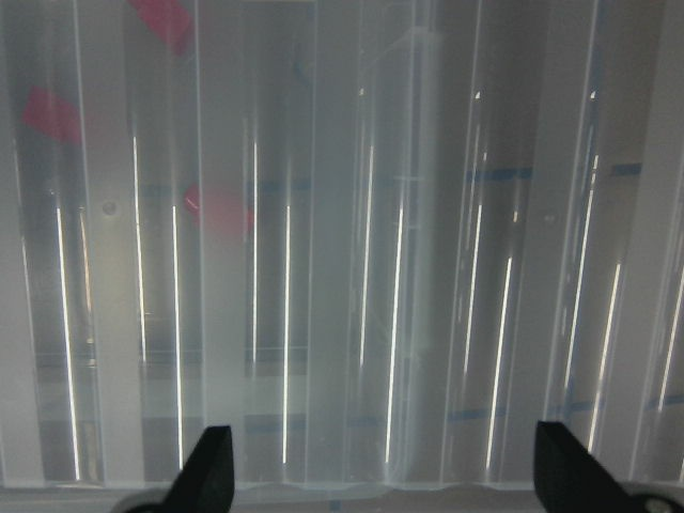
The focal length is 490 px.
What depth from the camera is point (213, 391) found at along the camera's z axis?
11.76 inches

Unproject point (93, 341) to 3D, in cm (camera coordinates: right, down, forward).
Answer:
(-14.9, 5.2, 28.9)

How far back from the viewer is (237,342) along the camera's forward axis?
29.4 cm

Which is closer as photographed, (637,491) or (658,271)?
(658,271)

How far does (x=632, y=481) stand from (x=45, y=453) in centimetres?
37.7

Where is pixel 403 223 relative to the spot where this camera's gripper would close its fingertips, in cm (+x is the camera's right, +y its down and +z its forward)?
(2.1, -7.7, 12.5)

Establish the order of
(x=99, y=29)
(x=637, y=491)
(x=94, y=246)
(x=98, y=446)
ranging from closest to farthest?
(x=99, y=29) → (x=94, y=246) → (x=98, y=446) → (x=637, y=491)

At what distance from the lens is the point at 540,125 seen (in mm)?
276

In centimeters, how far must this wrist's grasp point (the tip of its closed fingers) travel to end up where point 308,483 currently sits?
18.0

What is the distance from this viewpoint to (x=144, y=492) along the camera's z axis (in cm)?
30.9

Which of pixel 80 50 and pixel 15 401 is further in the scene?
pixel 15 401

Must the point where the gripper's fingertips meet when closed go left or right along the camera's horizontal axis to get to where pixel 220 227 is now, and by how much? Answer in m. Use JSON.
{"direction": "left", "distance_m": 0.083}

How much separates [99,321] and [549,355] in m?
0.270

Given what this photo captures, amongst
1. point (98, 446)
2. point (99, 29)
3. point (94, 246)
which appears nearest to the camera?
point (99, 29)

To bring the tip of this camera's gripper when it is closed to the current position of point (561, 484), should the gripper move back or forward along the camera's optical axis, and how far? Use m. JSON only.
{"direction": "back", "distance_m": 0.033}

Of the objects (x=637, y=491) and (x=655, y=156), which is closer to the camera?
(x=655, y=156)

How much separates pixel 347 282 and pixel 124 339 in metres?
0.135

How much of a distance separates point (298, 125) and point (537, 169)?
0.448 feet

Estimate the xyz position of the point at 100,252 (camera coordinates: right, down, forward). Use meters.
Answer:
(-0.140, 0.000, 0.279)

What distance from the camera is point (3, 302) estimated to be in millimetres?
283

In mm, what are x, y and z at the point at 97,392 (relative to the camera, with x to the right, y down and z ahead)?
(-150, 84, 296)

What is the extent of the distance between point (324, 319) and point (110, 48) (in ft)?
0.614

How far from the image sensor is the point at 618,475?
32.5cm

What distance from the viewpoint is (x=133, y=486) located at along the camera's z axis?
0.308m

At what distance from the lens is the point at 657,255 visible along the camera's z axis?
29.4cm

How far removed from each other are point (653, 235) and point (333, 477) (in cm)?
24.5

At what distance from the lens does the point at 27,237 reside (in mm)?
276
